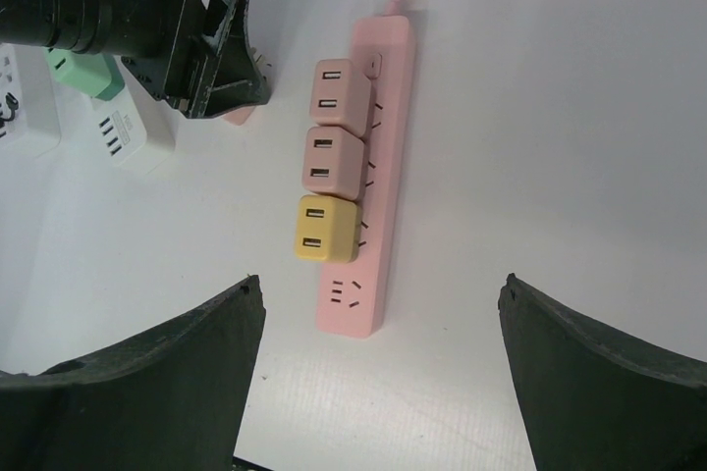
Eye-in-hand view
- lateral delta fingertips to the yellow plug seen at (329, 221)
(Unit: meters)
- 0.032 m to the left.
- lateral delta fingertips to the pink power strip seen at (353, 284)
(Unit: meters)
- 0.021 m to the left.
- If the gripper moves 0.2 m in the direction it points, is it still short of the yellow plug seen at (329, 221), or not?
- No.
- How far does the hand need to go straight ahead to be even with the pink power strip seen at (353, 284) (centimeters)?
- 7.8 cm along the approach axis.
